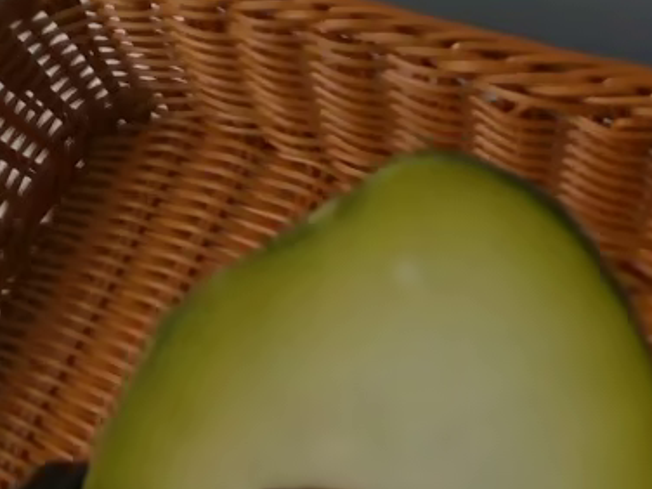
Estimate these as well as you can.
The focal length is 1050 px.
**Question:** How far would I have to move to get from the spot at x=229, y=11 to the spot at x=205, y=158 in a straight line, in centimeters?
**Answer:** approximately 5.8 centimeters

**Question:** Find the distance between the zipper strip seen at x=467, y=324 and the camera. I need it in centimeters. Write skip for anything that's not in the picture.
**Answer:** skip

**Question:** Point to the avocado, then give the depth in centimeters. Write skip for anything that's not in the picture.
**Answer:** x=427, y=382, 8.1 centimeters

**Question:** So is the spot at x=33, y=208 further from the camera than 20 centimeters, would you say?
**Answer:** yes

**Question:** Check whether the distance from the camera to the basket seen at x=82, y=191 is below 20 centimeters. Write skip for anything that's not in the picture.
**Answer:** no

